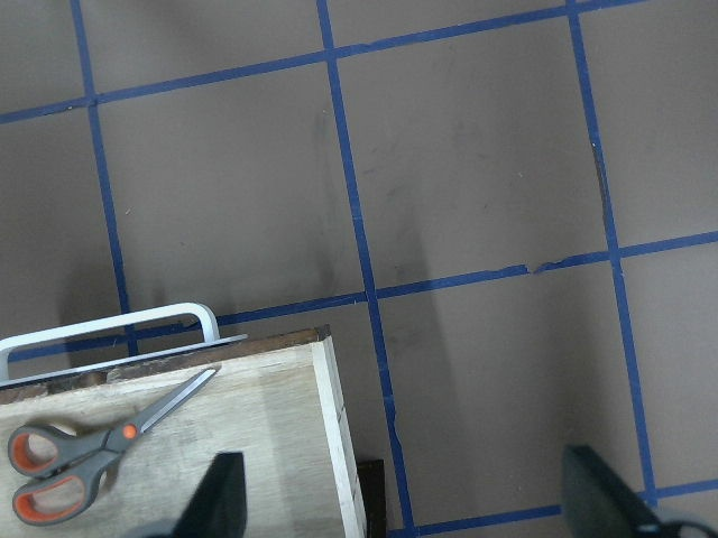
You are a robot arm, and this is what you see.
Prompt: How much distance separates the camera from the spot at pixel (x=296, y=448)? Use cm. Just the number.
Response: 36.2

